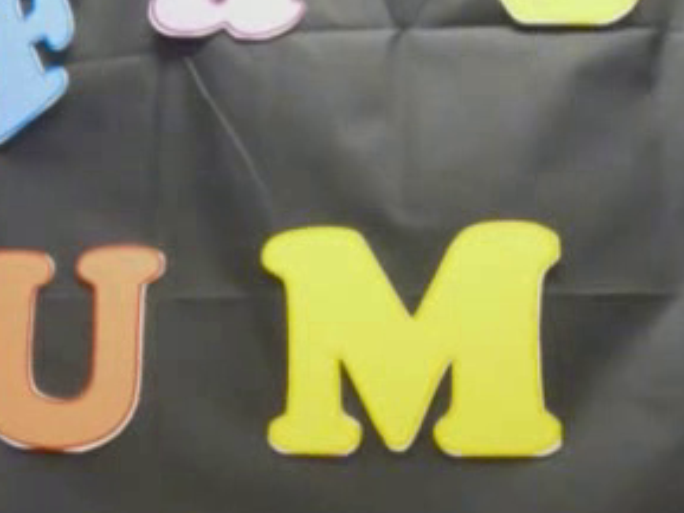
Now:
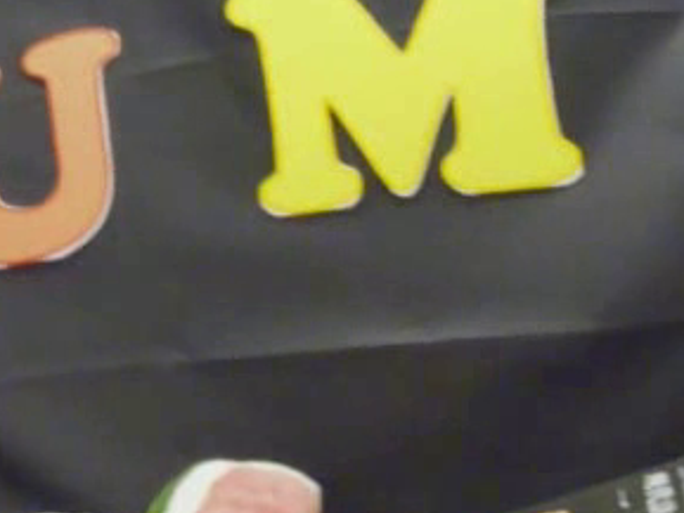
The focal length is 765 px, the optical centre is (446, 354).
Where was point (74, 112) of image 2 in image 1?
[115, 321]
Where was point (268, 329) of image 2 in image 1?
out of view
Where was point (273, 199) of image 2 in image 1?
[280, 437]
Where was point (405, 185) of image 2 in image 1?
[399, 441]
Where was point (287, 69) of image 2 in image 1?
[308, 320]
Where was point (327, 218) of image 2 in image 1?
[326, 461]
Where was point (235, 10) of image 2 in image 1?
[270, 256]
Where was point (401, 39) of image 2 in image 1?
[411, 304]
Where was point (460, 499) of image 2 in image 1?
out of view
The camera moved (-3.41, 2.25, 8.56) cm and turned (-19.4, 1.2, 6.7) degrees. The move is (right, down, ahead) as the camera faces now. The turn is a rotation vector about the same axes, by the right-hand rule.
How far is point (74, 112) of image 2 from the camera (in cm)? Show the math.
Match in image 1: (115, 321)
Lens distortion: too large to triangulate
Estimated depth ≈ 76.6 cm
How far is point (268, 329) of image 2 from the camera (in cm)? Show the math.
Match in image 1: out of view, so can't triangulate
Estimated depth ≈ 83.8 cm
